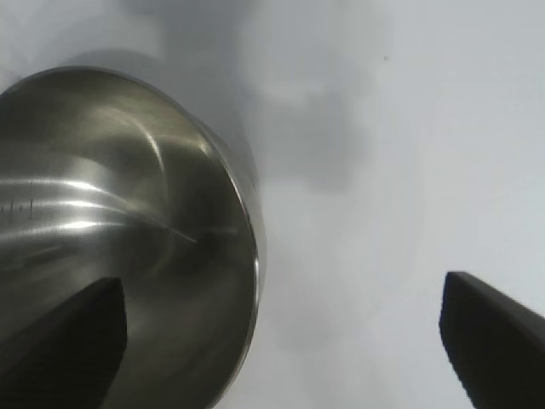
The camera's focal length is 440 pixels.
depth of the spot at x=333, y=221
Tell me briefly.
Around 18.5 centimetres.
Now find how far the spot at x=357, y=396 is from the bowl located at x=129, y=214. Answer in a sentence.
My estimate is 13.1 centimetres.
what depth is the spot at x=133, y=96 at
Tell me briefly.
Somewhere near 16.9 centimetres.
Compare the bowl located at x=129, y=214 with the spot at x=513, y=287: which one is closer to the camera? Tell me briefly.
The spot at x=513, y=287, by the look of it.
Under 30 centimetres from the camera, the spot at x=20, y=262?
Yes.
